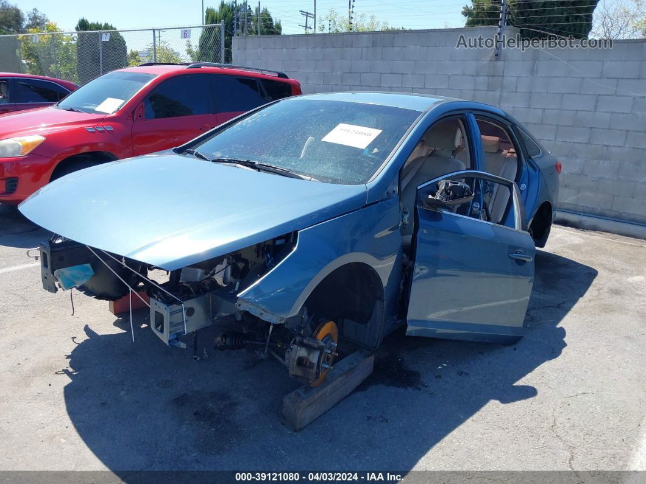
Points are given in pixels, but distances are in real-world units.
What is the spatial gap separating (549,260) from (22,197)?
5.77 meters

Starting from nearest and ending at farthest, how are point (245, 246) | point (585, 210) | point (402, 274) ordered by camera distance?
point (245, 246) < point (402, 274) < point (585, 210)

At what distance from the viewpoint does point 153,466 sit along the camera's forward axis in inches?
100

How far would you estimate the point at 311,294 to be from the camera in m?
3.09

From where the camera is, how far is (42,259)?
306 centimetres

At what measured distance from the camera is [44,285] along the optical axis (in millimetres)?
3090

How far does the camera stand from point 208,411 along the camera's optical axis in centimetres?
300

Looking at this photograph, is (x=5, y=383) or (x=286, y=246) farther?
(x=5, y=383)

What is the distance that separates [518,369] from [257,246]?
2.14 metres

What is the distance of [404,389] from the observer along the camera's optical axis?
339cm

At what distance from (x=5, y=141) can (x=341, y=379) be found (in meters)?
4.54

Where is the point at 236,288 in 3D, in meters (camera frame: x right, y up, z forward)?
(-0.43, -0.23, 2.71)

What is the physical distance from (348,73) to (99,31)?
23.8 feet

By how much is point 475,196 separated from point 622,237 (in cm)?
471

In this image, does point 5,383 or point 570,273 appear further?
point 570,273

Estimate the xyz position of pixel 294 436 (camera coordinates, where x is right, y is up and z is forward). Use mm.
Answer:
(-148, -1022, 2846)

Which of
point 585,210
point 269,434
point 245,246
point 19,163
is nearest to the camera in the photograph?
point 245,246

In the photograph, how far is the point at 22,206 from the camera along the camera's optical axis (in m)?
3.05

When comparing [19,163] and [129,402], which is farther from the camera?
[19,163]

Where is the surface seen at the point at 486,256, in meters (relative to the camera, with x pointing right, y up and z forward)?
(1.05, -0.09, 3.50)

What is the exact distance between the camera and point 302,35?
10.8m

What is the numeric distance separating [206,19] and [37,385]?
3683 cm

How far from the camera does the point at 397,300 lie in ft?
11.1
